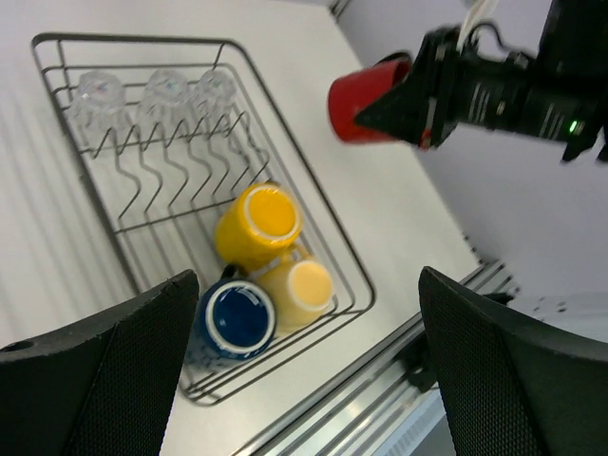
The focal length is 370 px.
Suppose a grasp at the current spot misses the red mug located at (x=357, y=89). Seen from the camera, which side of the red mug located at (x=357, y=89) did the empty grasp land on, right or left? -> Left.
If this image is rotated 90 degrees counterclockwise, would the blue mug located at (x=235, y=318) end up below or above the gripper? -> Below.
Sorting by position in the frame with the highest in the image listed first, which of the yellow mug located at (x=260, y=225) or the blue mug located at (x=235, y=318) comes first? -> The yellow mug.
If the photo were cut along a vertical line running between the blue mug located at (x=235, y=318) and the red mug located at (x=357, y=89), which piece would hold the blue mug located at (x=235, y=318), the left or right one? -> Left.
